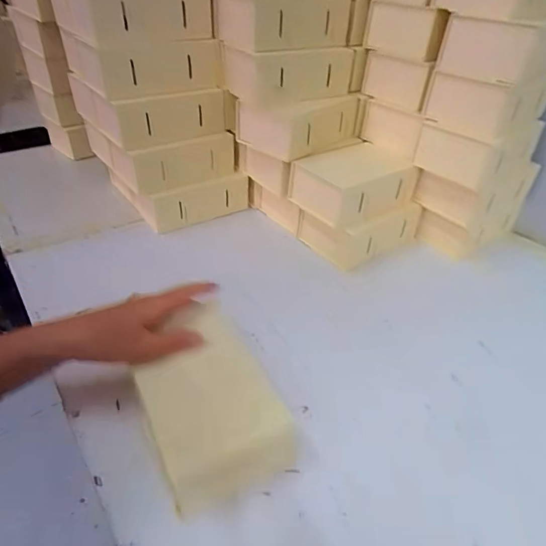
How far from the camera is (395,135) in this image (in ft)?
1.928

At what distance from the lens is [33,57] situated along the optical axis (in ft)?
2.282

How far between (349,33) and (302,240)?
29.2 centimetres

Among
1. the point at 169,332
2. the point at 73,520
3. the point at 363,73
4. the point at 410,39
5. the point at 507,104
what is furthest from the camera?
the point at 73,520

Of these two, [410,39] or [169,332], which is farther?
[410,39]

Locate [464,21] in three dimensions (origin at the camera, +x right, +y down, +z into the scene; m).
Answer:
(0.217, -0.284, 0.459)

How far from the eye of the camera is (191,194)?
0.606m

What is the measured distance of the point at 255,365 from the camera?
0.374 metres

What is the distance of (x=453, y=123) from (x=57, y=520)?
1132mm

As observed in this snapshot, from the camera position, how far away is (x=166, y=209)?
1.976ft

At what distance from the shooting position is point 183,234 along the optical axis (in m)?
0.620

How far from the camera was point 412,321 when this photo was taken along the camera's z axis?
0.481 meters

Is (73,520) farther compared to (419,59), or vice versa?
(73,520)

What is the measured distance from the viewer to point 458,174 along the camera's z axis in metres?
0.523

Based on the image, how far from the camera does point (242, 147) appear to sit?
591mm

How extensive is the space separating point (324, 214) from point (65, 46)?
48.6 centimetres

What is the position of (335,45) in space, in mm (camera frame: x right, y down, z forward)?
(87, -316, 562)

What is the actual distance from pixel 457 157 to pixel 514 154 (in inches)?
3.66

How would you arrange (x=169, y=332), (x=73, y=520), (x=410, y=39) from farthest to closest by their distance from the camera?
(x=73, y=520), (x=410, y=39), (x=169, y=332)

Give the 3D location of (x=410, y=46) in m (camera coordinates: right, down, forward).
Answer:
(0.182, -0.301, 0.538)

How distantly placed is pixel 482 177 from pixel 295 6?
31.7 cm

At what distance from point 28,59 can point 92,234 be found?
367 mm
